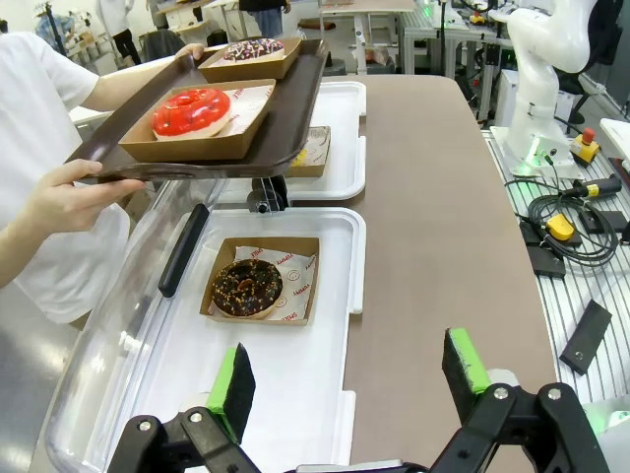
> Give the 3D distance separating the chocolate donut located at (248,286) and the white tray located at (340,105). (Unit: centimeters) Tell me briefly.
Straight line: 54.3 cm.
> Can you see whether the red-glazed donut located at (198,112) or the yellow plug located at (558,226) is farther from the camera? Tell me briefly.
That's the yellow plug.
> As seen in the photo, which lies farther from the camera: the chocolate donut located at (248,286) or the white tray located at (340,105)? Tell me briefly.
The white tray is deeper.
> How wide must the gripper open to fit around the chocolate donut located at (248,286)? (Unit: centimeters) Tell me briefly.
It's about 9.0 cm across.
> Not the pixel distance, the real one: how far is the yellow plug located at (558,226) from the red-glazed donut located at (198,112)? (Unit: centimeters) Tell me briefly.
The distance is about 71.1 cm.
